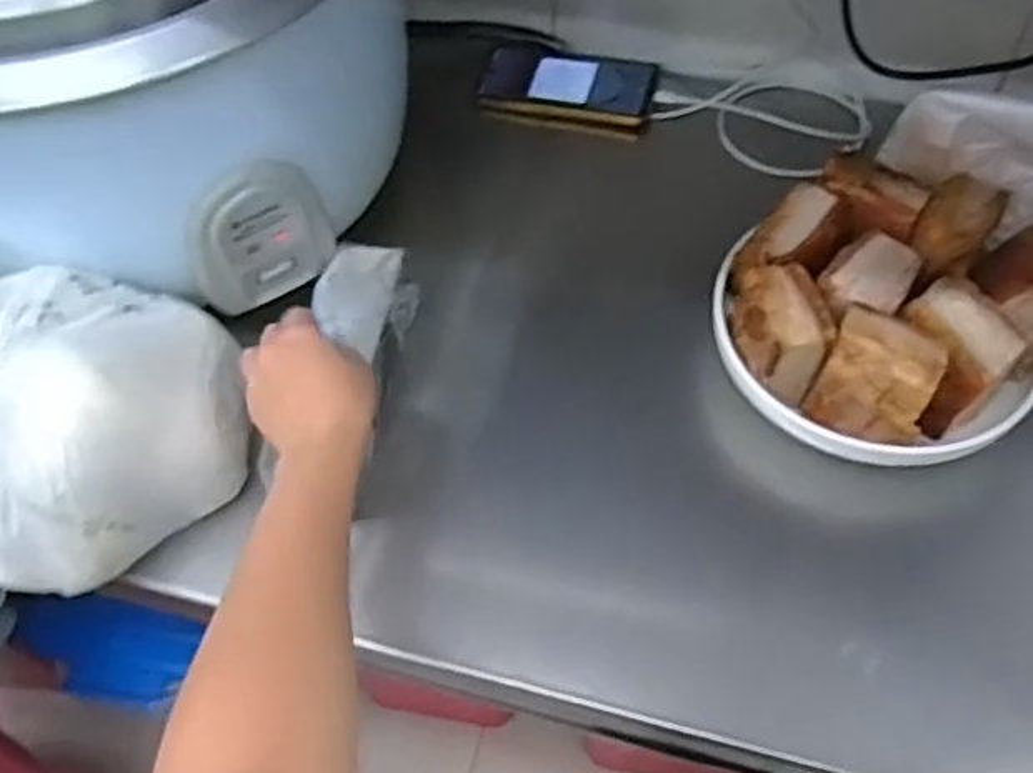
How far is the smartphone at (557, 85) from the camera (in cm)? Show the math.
Opposite edges: (483, 71), (652, 98)
Physical size across the line of sight ≈ 15.7 cm
Apparent size = √((652 − 483)² + (98 − 71)²) = 171 px
Focal length ≈ 940 px
Depth = focal length × physical size ÷ apparent size = 940 × 15.7 ÷ 171 = 86.3 cm
